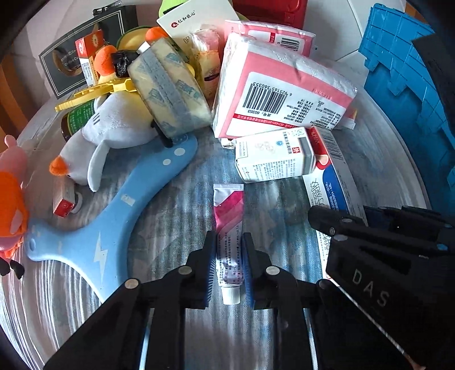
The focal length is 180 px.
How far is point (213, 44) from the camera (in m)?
0.116
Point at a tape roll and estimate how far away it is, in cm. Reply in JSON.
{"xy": [170, 90], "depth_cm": 11.3}
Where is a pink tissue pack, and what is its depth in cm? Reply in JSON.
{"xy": [284, 94], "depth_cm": 10.7}
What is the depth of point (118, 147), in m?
0.138
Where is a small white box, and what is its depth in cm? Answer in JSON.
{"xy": [272, 156], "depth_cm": 12.6}
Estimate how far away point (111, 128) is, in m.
0.118
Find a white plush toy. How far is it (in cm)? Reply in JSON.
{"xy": [113, 131], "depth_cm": 12.1}
